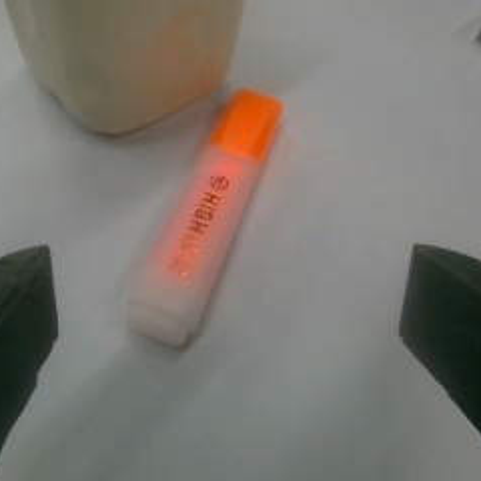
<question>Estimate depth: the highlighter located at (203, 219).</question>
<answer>The depth of the highlighter located at (203, 219) is 0.157 metres.</answer>
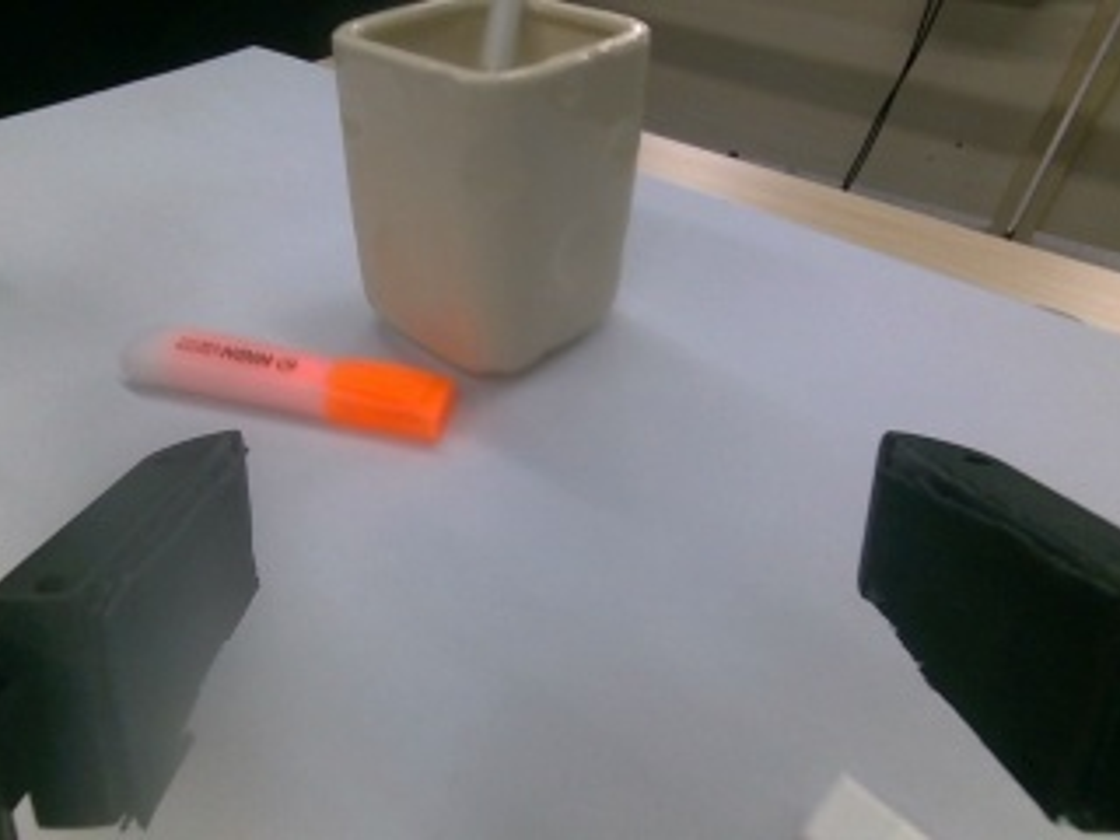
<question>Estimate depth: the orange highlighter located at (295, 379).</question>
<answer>The depth of the orange highlighter located at (295, 379) is 0.257 metres.</answer>
